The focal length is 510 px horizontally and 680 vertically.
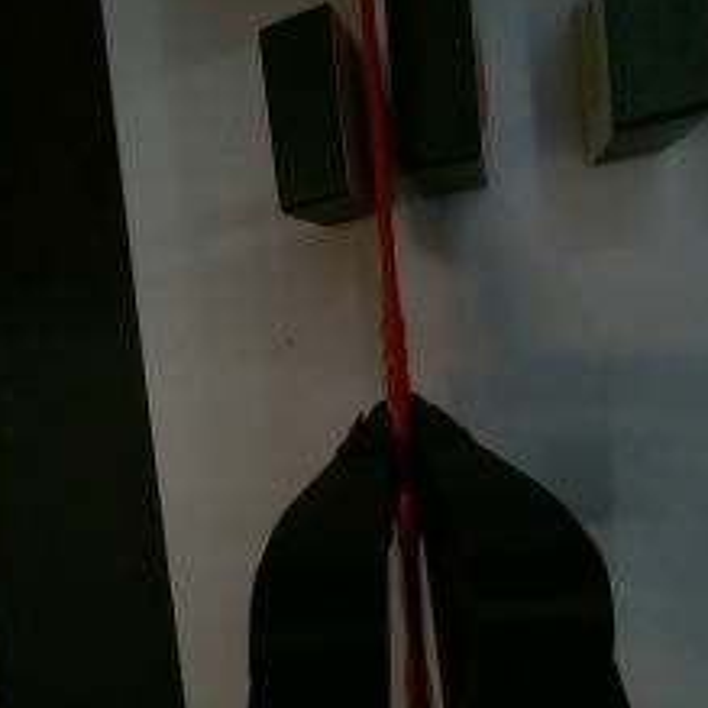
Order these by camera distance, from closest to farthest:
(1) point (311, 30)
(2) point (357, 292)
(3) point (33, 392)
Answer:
(1) point (311, 30) < (2) point (357, 292) < (3) point (33, 392)

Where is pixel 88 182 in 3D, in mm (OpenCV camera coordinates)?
(-96, -47, 189)

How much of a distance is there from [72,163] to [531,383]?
17.2cm

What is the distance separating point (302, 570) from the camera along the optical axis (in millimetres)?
75

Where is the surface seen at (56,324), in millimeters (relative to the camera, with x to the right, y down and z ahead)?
(-115, -8, 201)

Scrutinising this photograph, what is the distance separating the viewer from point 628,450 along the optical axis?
14.4 cm

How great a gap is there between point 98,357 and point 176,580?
71 mm

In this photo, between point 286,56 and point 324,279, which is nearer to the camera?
point 286,56

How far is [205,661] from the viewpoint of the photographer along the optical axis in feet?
0.650

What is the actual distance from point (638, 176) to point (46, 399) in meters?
0.219

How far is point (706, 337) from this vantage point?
0.444 ft

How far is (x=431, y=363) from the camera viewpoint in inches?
6.27

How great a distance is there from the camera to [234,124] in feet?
0.558

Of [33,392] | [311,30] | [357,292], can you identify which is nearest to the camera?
[311,30]

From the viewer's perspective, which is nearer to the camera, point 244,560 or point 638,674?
point 638,674

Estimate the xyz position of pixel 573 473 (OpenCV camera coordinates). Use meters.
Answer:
(0.067, 0.027, 0.150)

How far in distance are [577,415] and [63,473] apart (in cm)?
19.6

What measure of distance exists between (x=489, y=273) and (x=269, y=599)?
10.5cm

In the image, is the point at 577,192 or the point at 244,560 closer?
the point at 577,192

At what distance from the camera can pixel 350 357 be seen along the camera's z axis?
16.7cm

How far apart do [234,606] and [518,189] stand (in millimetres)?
150

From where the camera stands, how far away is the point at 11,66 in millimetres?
193

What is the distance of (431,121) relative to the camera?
0.389 feet
